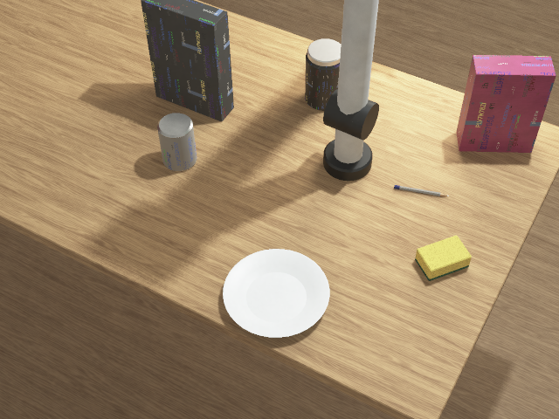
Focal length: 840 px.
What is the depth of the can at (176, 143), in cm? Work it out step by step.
Real span ~ 12.2 cm
Opposite edges: (173, 114), (180, 170)
Span in the image = sqrt((180 - 173)**2 + (170 - 114)**2) = 56 px
Distance from the camera = focal length * real span / span in the image = 840 * 12.2 / 56 = 183.0 cm
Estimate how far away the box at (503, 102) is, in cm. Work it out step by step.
Real span ~ 16.7 cm
Opposite edges: (463, 102), (546, 104)
Span in the image = sqrt((546 - 463)**2 + (104 - 102)**2) = 83 px
Distance from the camera = focal length * real span / span in the image = 840 * 16.7 / 83 = 169.0 cm
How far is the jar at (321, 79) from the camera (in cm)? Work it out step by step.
Real span ~ 16.1 cm
Opposite edges: (321, 110), (323, 38)
Span in the image = sqrt((323 - 321)**2 + (110 - 38)**2) = 72 px
Distance from the camera = focal length * real span / span in the image = 840 * 16.1 / 72 = 187.8 cm
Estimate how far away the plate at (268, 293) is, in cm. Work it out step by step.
Real span ~ 19.9 cm
Opposite edges: (223, 293), (328, 293)
Span in the image = 328 - 223 = 105 px
Distance from the camera = focal length * real span / span in the image = 840 * 19.9 / 105 = 159.2 cm
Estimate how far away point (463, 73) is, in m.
3.33
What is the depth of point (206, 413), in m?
2.40
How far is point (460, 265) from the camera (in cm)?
163.0
